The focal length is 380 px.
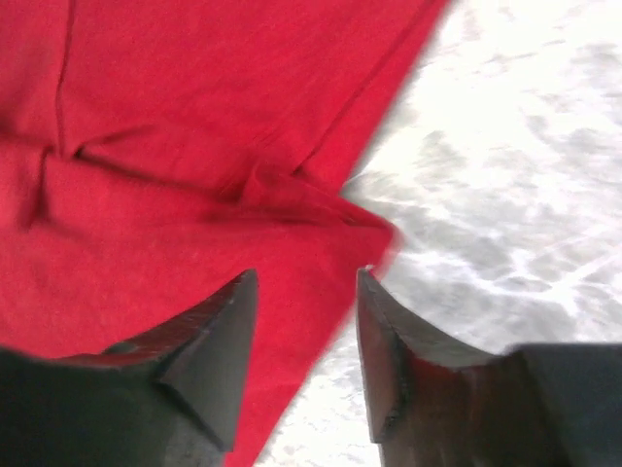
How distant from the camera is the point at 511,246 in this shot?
21.6 cm

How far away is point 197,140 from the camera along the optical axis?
19.3cm

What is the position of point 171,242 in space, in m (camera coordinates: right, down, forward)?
(-0.085, 0.006, 0.220)

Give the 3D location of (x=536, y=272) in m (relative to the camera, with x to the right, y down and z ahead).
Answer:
(0.126, 0.024, 0.219)

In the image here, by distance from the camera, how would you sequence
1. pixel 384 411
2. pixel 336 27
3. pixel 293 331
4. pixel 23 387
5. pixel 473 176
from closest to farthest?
pixel 23 387 < pixel 384 411 < pixel 336 27 < pixel 473 176 < pixel 293 331

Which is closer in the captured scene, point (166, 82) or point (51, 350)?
point (166, 82)

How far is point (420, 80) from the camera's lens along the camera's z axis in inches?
7.75

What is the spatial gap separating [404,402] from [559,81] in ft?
0.650

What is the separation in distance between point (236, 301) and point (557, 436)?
0.311 feet

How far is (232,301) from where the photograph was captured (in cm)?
11.0

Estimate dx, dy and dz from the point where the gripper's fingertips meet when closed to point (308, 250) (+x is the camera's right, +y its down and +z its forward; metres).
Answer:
(0.000, -0.008, 0.064)

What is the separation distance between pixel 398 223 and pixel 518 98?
0.291 ft

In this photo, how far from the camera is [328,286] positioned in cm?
22.1

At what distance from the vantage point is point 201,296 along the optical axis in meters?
0.227

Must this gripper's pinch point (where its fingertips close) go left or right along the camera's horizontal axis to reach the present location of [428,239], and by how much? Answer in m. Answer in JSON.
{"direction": "right", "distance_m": 0.068}

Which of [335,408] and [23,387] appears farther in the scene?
[335,408]

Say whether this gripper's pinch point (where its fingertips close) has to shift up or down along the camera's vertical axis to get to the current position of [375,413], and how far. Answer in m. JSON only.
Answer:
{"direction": "down", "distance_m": 0.028}

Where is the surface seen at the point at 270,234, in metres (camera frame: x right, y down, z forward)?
(-0.027, 0.002, 0.214)

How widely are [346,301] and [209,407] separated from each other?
0.142 meters

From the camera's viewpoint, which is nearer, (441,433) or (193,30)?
(441,433)

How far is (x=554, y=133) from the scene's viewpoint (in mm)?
199

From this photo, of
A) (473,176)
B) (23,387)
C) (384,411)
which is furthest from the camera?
(473,176)

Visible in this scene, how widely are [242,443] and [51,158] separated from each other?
0.692 feet

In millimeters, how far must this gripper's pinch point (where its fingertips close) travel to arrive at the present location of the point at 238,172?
74

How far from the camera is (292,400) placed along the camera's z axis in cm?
25.0

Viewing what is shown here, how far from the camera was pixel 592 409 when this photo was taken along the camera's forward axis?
30mm

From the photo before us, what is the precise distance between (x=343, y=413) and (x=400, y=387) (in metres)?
0.206
